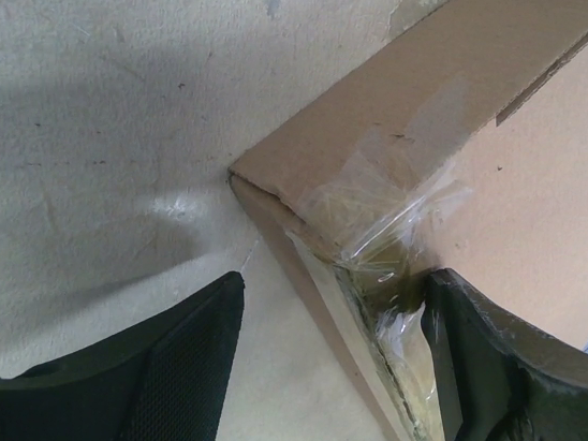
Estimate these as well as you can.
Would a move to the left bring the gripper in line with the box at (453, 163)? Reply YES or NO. NO
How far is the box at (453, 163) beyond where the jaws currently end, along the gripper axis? In the gripper's forward direction, the gap from the tips to the box at (453, 163) measures 13 millimeters.
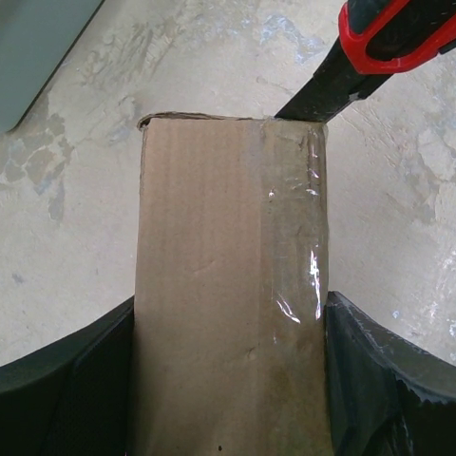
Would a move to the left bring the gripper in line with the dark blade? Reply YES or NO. NO
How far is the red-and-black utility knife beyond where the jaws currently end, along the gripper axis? In the gripper's forward direction, the gap from the tips to the red-and-black utility knife measures 20 millimeters.
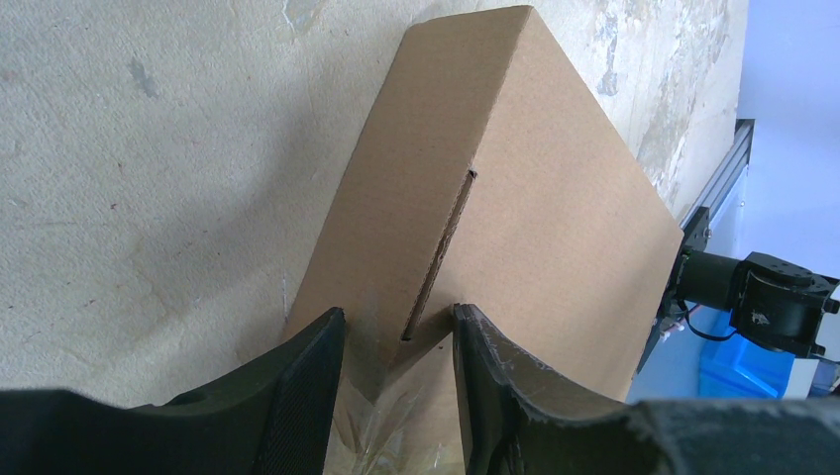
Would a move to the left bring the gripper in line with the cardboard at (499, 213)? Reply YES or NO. NO
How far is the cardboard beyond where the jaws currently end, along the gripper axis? In the gripper's forward direction, the gap from the tips to the cardboard measures 29 millimeters.
